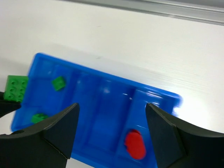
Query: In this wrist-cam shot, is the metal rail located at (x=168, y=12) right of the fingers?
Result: yes
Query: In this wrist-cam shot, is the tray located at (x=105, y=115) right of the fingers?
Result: no
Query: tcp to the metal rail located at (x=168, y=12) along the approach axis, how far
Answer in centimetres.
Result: 31
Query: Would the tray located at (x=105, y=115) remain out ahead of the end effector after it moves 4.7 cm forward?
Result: yes
